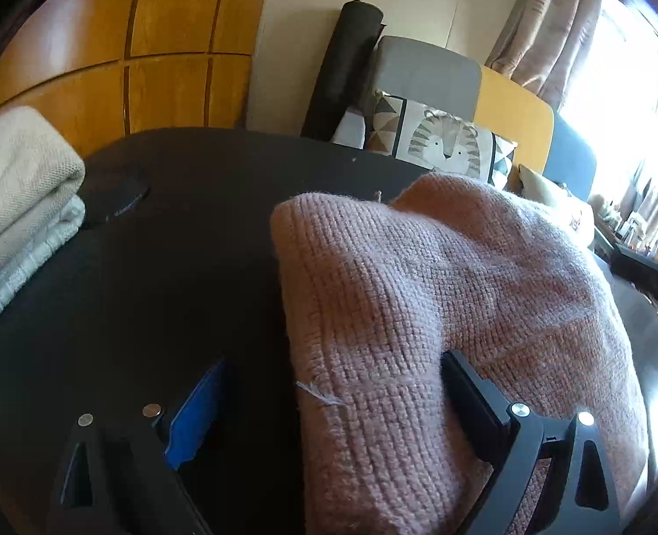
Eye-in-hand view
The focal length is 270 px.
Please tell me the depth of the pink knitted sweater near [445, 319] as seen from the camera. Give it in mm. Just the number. 111
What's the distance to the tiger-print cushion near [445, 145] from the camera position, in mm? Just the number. 715
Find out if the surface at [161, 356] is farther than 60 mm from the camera yes
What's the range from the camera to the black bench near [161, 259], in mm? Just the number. 166
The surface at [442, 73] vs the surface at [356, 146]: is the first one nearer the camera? no
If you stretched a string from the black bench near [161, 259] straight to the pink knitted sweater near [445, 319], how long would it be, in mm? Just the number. 183
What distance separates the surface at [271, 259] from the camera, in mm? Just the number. 187
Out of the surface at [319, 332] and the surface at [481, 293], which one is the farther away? surface at [481, 293]
